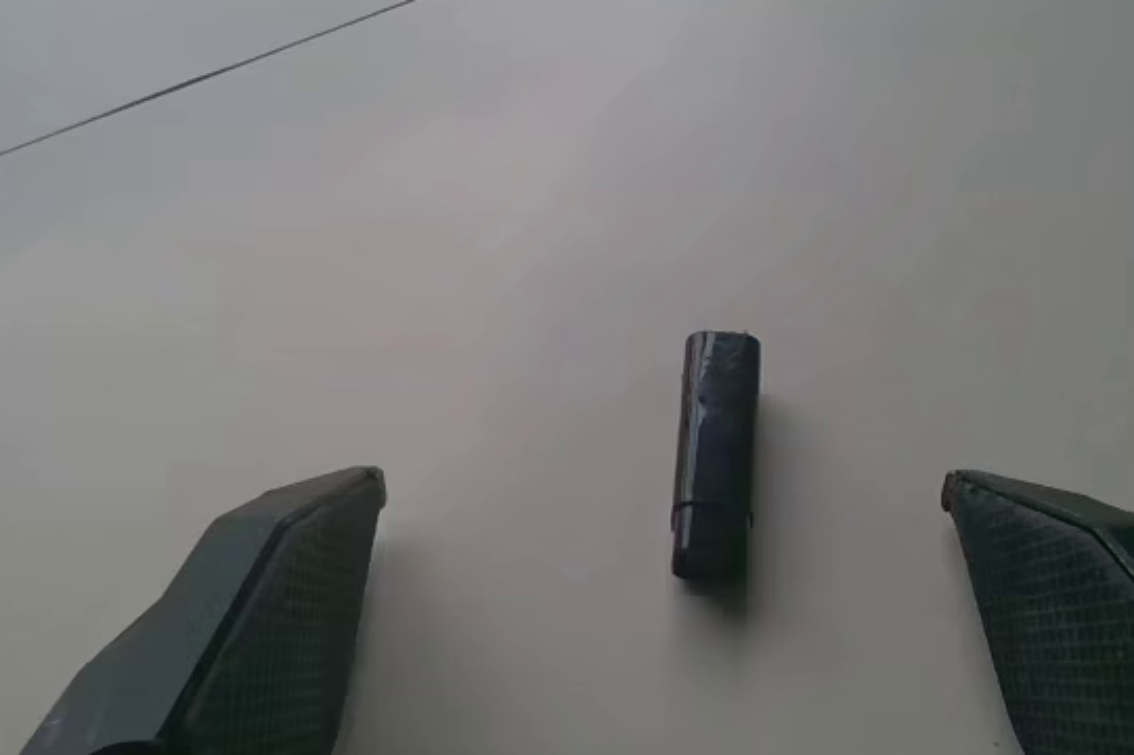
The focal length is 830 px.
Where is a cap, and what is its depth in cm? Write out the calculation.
Pixel: (715, 454)
Endpoints: (707, 581), (722, 332)
Span in pixels = √((722 − 707)² + (581 − 332)²) = 249 px
Real span ≈ 3.1 cm
Distance = focal length × real span ÷ span in pixels = 830 × 3.1 ÷ 249 = 10.3 cm
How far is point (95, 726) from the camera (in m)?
0.055
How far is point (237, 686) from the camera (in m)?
0.063
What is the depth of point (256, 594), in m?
0.066
